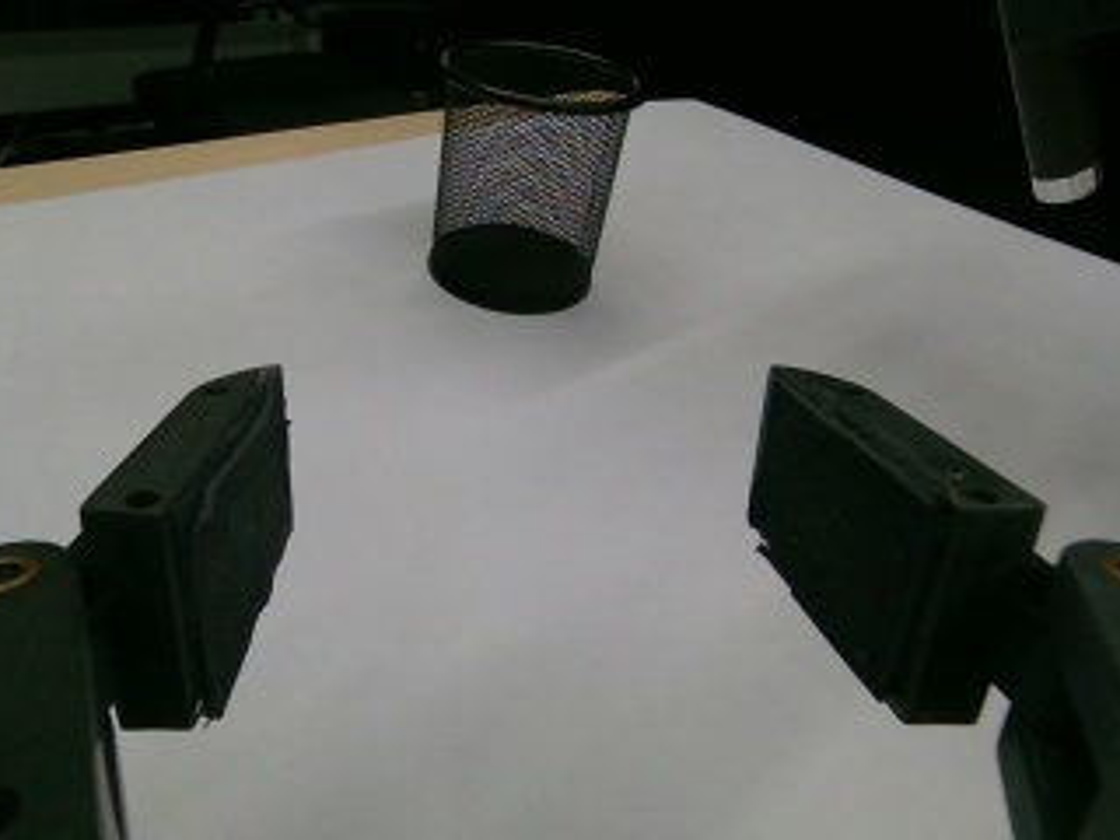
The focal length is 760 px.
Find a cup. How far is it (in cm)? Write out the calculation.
Location: (516, 253)
Opposite edges: (525, 314), (544, 48)
Apparent span = √((544 − 525)² + (314 − 48)²) = 267 px
True span ≈ 12.7 cm
Depth = focal length × true span / apparent span = 760 × 12.7 / 267 = 36.1 cm
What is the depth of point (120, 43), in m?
1.48
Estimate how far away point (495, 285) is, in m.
0.35
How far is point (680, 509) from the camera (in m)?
0.27
